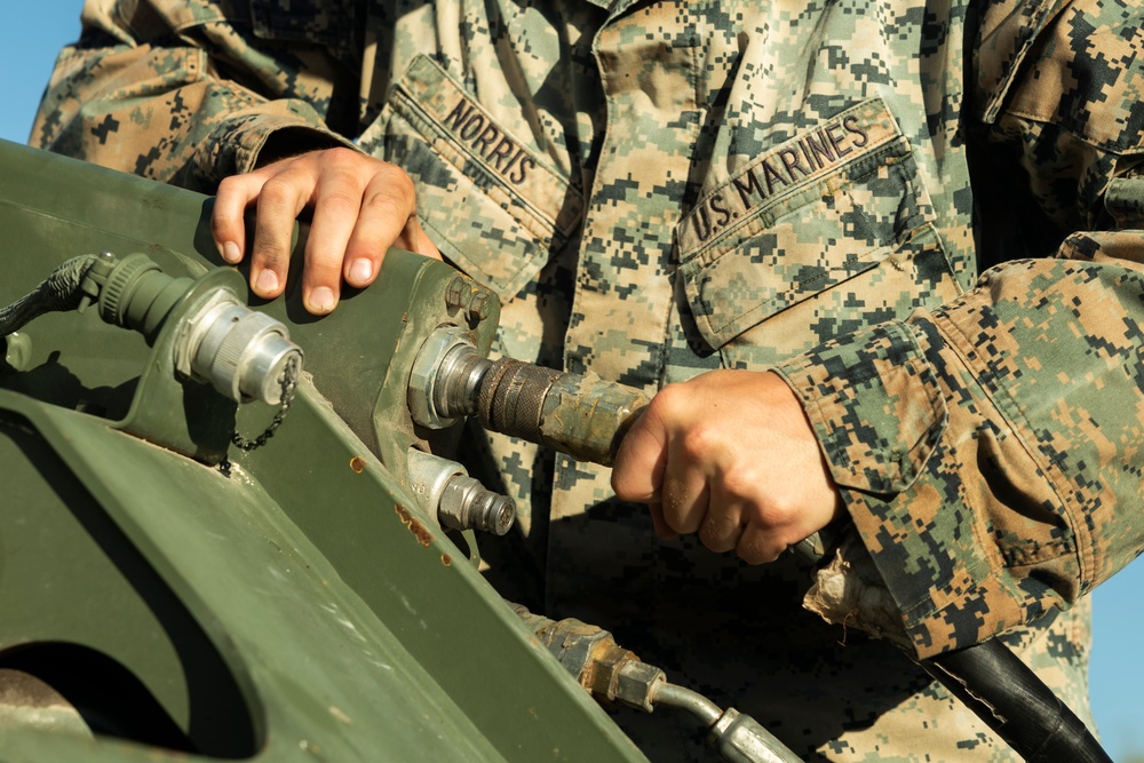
[request] Tell me the distance from the viewpoint to the quick-disconnect coupling at (238, 350). [centimetres] Round it.
[reply] Its depth is about 75 cm.
[request] Depth to the small metal chain, please. [centimetres] Round it.
[reply] Estimated at 80 cm.
[request] Which is farther from the spot the photo was taken from, the hydraulic hose fitting at (521, 397) or the jacket chest pocket at (815, 241)?
[reply] That's the jacket chest pocket.
[request] Can you tell how far the spot at pixel (16, 508) is from the camera? [centimetres] Round it.
[reply] Around 69 cm.
